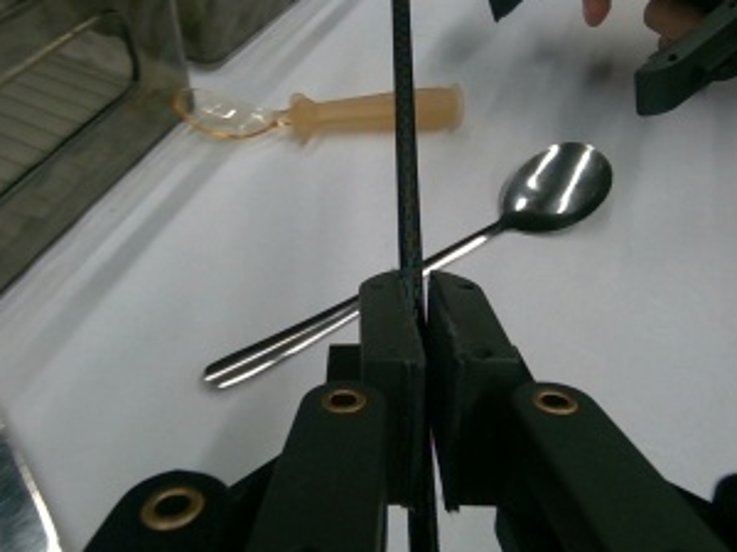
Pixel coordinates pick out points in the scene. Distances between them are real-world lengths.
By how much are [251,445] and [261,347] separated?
33 millimetres

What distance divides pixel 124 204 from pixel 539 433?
19.2 cm

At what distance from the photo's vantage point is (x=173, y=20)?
21.1 centimetres

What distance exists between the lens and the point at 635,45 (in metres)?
0.325

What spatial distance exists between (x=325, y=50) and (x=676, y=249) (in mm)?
200

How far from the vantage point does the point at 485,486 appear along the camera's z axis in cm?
7.7

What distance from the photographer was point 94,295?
18.4 cm

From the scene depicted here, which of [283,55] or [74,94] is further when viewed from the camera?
[283,55]

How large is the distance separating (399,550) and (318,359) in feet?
0.209

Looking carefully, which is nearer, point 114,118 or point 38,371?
point 38,371

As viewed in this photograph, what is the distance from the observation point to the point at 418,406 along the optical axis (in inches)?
3.04

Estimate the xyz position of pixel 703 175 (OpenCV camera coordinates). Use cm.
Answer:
(16.3, -4.9, 25.9)

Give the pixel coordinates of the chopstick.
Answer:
(404, 136)

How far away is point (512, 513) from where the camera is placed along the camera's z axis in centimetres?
7.3

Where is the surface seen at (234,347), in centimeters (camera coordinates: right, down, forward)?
(-4.5, 2.4, 17.9)

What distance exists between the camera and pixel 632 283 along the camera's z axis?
214 millimetres

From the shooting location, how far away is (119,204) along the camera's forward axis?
209mm

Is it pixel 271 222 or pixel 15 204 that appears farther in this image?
pixel 271 222
